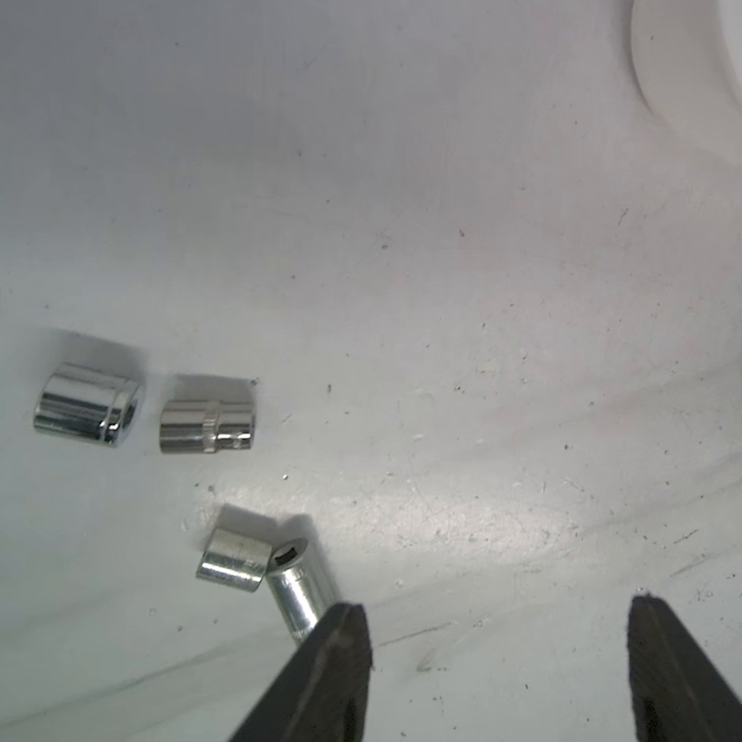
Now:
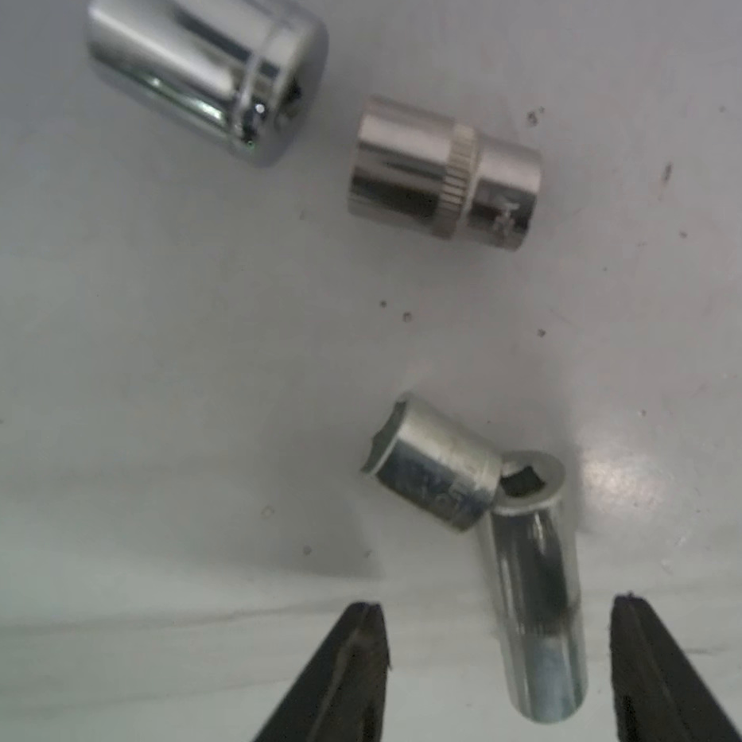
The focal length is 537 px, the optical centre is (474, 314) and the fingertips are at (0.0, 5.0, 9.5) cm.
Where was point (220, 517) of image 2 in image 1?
[124, 622]
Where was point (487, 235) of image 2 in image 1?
[232, 447]
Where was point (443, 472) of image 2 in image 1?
[235, 563]
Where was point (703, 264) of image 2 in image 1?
[361, 423]
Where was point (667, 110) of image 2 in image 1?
[319, 363]
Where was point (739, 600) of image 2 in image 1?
[447, 591]
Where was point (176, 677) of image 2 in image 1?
[111, 730]
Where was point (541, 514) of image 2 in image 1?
[290, 571]
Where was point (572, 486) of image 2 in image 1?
[317, 551]
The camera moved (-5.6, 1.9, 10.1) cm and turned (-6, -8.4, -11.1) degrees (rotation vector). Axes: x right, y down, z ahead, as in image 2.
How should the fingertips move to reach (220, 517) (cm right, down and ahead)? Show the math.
In image 1: (124, 622)
Lens distortion: small, but non-square pixels can throw off triangulation
Estimated depth: about 9.9 cm
Right of the camera: about -4.7 cm
Down from the camera: about 3.5 cm
From the fingertips = (right, down, depth) - fingertips = (-4.7, 3.5, 9.9) - (0.0, 5.0, 9.5) = (-4.7, -1.5, 0.4) cm
Between the fingers? maybe
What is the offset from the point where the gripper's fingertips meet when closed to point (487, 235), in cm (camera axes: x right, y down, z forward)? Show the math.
In image 1: (232, 447)
Lens distortion: small
Without the rotation = (232, 447) rotated by (6, 8.4, 11.1) degrees = (310, 345)
Parallax in x = 310 - 487 = -177 px
Pixels from centre = 310 - 474 = -164 px
Depth = (focal length * move right - pixels from centre * move ahead) / parallax = (537 * (-5.6) - (-164) * 10.1) / (-177) = (-3007.2 - (-1656.4)) / (-177) = -1350.8 / (-177) = 7.6 cm
Right of the camera = (x - centre x) * depth / focal length = (487 - 474) * 7.6 / 537 = 0.2 cm
Down from the camera = (y - centre y) * depth / focal length = (235 - 314) * 7.6 / 537 = -1.1 cm
From the fingertips = (right, down, depth) - fingertips = (0.2, -1.1, 7.6) - (0.0, 5.0, 9.5) = (0.2, -6.1, -1.9) cm
Between the fingers? no
